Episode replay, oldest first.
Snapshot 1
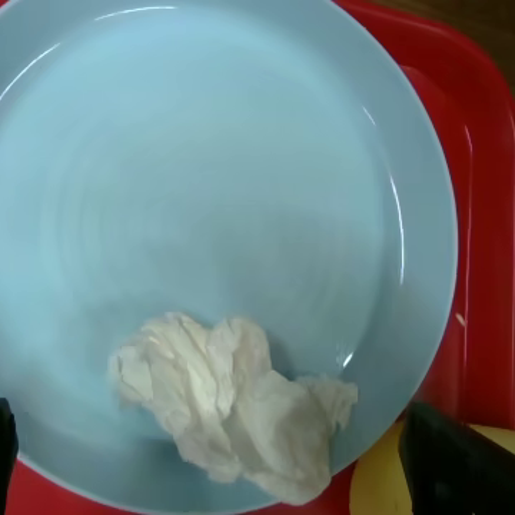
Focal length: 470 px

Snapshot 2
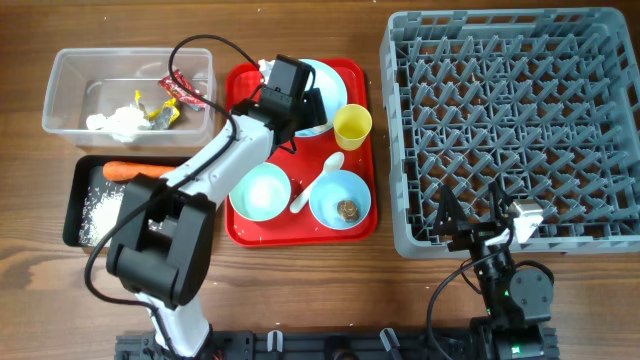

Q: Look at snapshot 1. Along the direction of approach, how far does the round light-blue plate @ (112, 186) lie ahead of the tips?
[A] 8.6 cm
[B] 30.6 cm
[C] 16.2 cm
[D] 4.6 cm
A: A
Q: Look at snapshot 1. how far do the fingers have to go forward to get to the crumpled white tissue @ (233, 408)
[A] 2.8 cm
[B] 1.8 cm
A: A
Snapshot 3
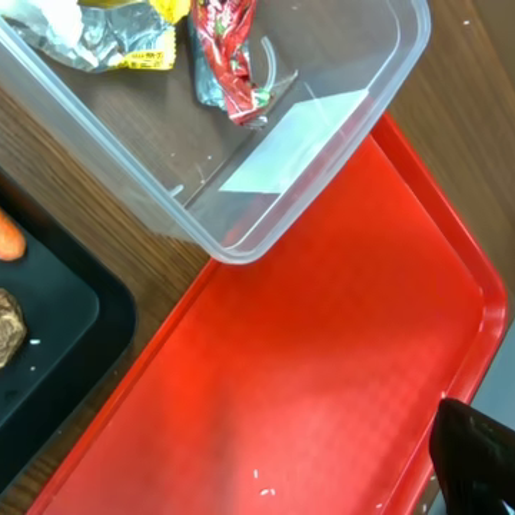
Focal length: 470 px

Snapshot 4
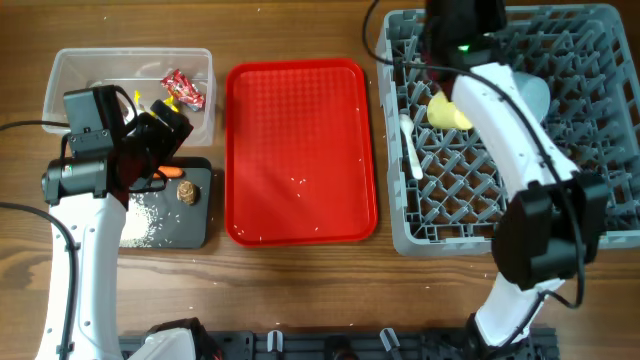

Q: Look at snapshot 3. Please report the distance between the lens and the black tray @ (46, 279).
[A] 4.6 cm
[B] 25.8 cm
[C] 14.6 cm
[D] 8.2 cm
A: B
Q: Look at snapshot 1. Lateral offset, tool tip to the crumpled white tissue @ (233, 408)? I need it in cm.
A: Right: 0.7 cm
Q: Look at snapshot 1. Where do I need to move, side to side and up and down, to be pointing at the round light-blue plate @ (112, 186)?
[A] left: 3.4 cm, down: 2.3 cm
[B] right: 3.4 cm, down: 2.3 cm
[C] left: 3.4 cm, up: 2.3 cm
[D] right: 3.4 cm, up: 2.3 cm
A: C
